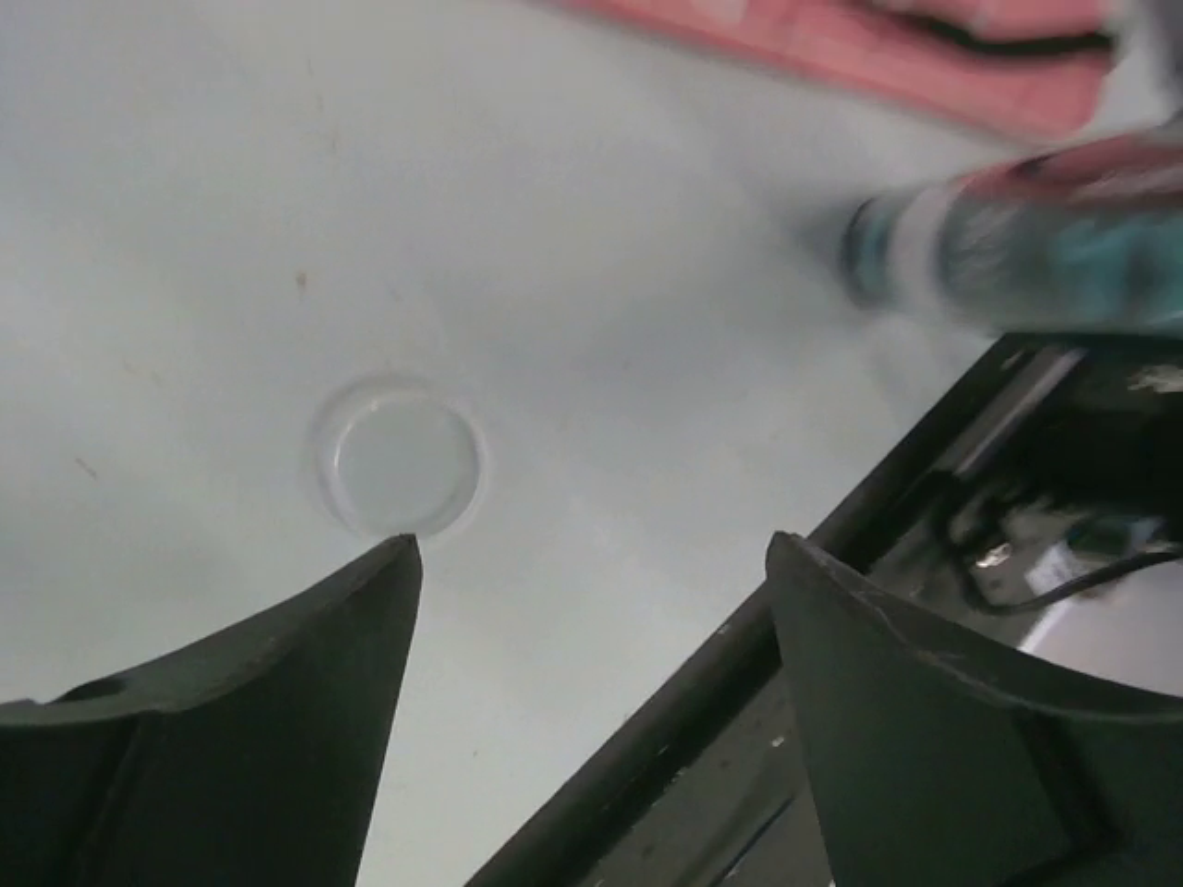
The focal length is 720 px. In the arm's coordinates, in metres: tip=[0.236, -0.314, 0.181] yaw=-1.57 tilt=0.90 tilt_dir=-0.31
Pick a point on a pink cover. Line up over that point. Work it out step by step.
Pink cover: at (840, 41)
Spot straight below the gripper: (447, 477)
Gap right in the picture ~ 0.198 m
Gap up in the picture ~ 0.215 m
Picture right, in the arm's axes = (cos(yaw), sin(yaw)) = (cos(-1.57), sin(-1.57)) = (0.001, -1.000)
Picture up, in the arm's axes = (-sin(yaw), cos(yaw)) = (1.000, 0.001)
Move = gap right * picture right + gap up * picture up = 0.198 * (0.001, -1.000) + 0.215 * (1.000, 0.001) = (0.215, -0.198) m
New position = tip + move = (0.236, -0.314) + (0.215, -0.198) = (0.451, -0.512) m
Length of the move = sqrt(0.215**2 + (-0.198)**2) = 0.292 m
Already lined up (within 0.02 m)? 0.292 >= 0.02, so no
